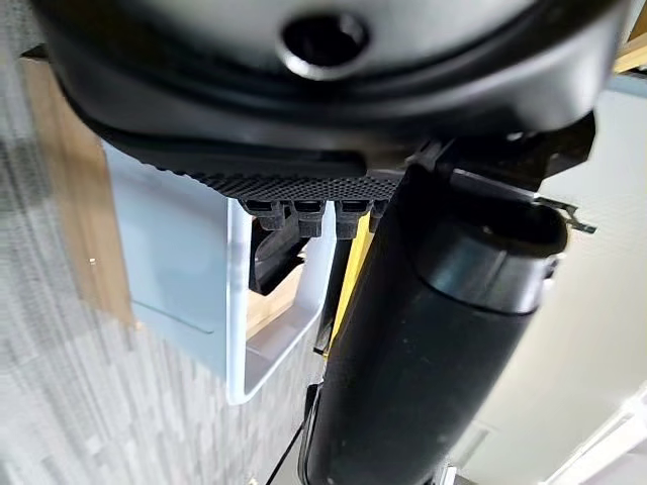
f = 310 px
**Question:** In this picture, how far from the camera is point [118, 465], in centimetres?
**Answer:** Roughly 102.0 centimetres.

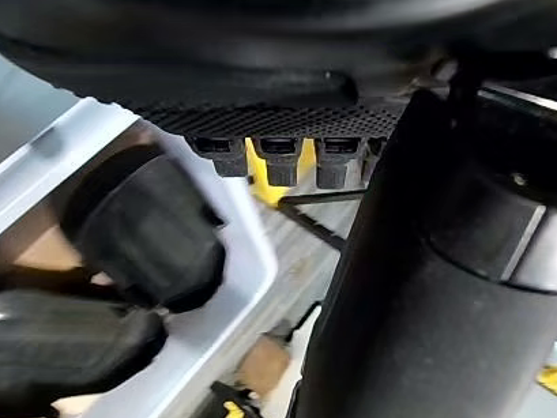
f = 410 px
**Question:** In this picture, how far from the camera is point [225, 112], in centimetres?
**Answer:** Roughly 10.6 centimetres.

